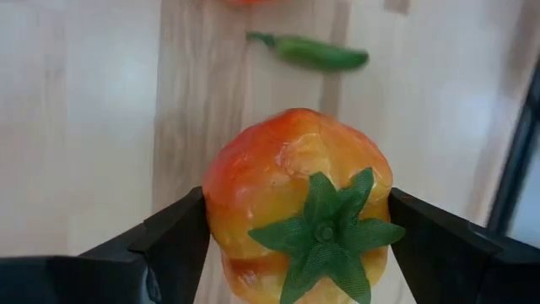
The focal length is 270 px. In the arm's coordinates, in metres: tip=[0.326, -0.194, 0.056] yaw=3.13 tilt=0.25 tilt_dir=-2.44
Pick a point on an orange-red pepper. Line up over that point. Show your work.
Orange-red pepper: pixel (294, 194)
Going straight down, the gripper lands at: (297, 202)
Offset right in the picture ~ -0.008 m
Offset up in the picture ~ 0.012 m
Picture right, in the arm's axes = (cos(yaw), sin(yaw)) = (cos(3.13), sin(3.13)) = (-1.000, 0.012)
Picture up, in the arm's axes = (-sin(yaw), cos(yaw)) = (-0.012, -1.000)
Move = offset right * picture right + offset up * picture up = -0.008 * (-1.000, 0.012) + 0.012 * (-0.012, -1.000) = (0.008, -0.012) m
New position = tip + move = (0.326, -0.194) + (0.008, -0.012) = (0.334, -0.206) m
Distance to move = sqrt(0.008**2 + (-0.012)**2) = 0.014 m
Lined up to begin with (within 0.02 m)? 0.014 < 0.02, so yes
